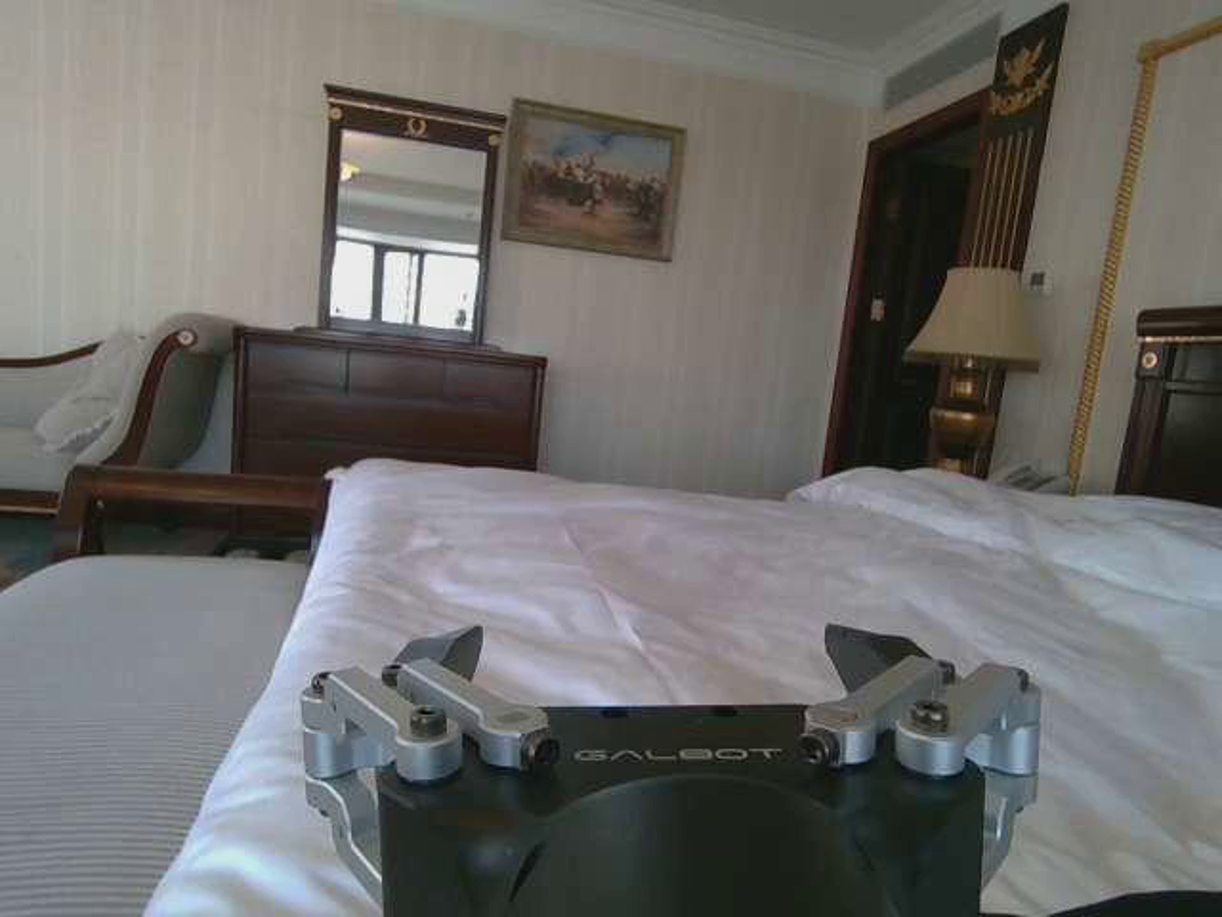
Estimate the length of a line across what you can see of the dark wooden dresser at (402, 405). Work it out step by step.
True size ≈ 112.8 cm
Edges: (235, 400), (538, 410)
Apparent size = sqrt((538 - 235)^2 + (410 - 400)^2) = 303 px
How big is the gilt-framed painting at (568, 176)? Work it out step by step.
True size ≈ 77.0 cm
Edges: (509, 168), (676, 191)
Apparent size = sqrt((676 - 509)^2 + (191 - 168)^2) = 169 px
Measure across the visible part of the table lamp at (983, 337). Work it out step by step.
True size ≈ 56.9 cm
Edges: (932, 432), (1017, 276)
Apparent size = sqrt((1017 - 932)^2 + (432 - 276)^2) = 178 px
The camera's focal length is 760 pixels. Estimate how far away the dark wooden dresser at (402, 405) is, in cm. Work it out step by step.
Depth = focal length * true size / apparent size = 760 * 112.8 / 303 = 282.9 cm
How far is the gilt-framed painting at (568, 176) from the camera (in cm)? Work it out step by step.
Depth = focal length * true size / apparent size = 760 * 77.0 / 169 = 346.3 cm
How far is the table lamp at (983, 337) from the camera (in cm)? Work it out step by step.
Depth = focal length * true size / apparent size = 760 * 56.9 / 178 = 242.9 cm
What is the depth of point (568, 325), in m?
3.494
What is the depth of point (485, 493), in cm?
129.2
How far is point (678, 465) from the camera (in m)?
3.727
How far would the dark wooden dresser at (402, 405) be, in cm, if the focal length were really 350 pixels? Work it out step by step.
Depth = focal length * true size / apparent size = 350 * 112.8 / 303 = 130.3 cm
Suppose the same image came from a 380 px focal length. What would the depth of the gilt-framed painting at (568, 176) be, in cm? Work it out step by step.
Depth = focal length * true size / apparent size = 380 * 77.0 / 169 = 173.1 cm
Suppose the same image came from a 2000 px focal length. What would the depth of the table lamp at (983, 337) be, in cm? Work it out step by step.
Depth = focal length * true size / apparent size = 2000 * 56.9 / 178 = 639.3 cm
